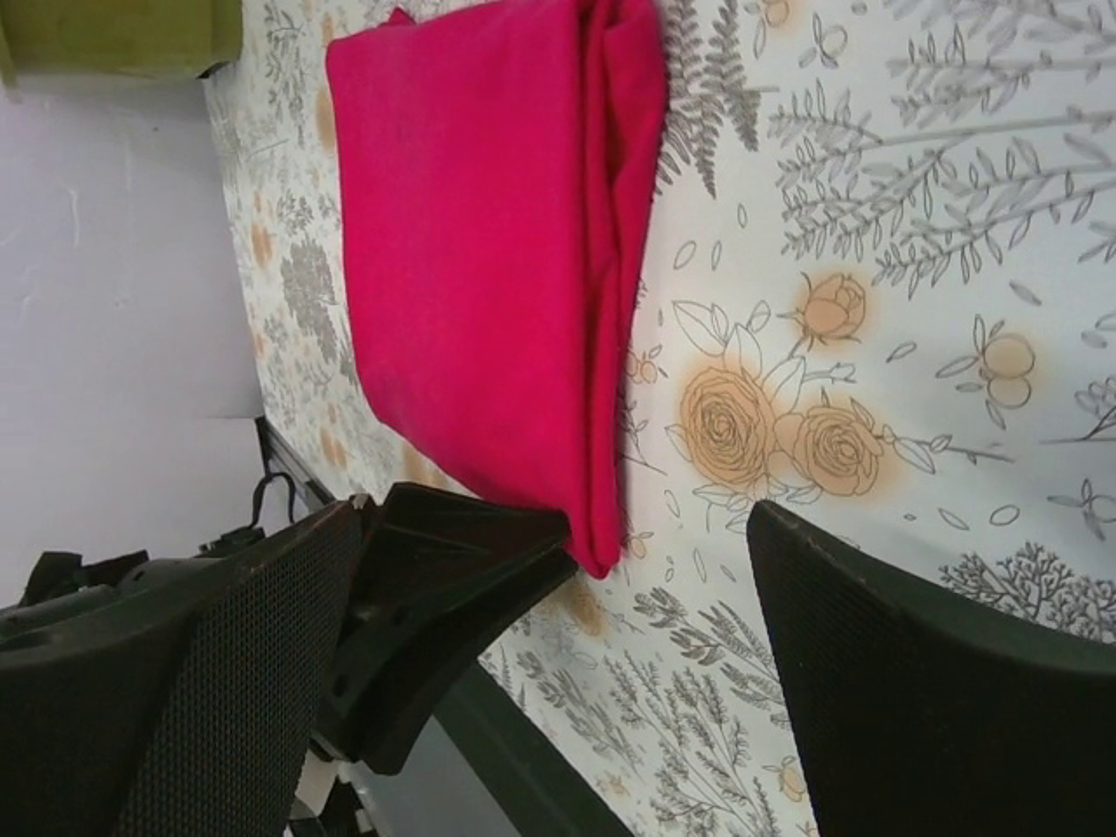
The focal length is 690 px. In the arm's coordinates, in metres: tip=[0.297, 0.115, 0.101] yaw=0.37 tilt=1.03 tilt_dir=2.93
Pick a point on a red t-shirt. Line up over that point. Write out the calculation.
Red t-shirt: pixel (489, 227)
Going straight down, the gripper lands at: (809, 424)
Offset right in the picture ≈ -0.138 m
Offset up in the picture ≈ 0.046 m
Picture right, in the arm's axes = (cos(yaw), sin(yaw)) = (cos(0.37), sin(0.37)) = (0.932, 0.362)
Picture up, in the arm's axes = (-sin(yaw), cos(yaw)) = (-0.362, 0.932)
Move = offset right × picture right + offset up × picture up = -0.138 × (0.932, 0.362) + 0.046 × (-0.362, 0.932) = (-0.145, -0.007) m
Target = tip + move = (0.297, 0.115) + (-0.145, -0.007) = (0.152, 0.108) m
Length of the move = √((-0.145)² + (-0.007)²) = 0.145 m
Already lined up (within 0.02 m)? 0.145 ≥ 0.02, so no
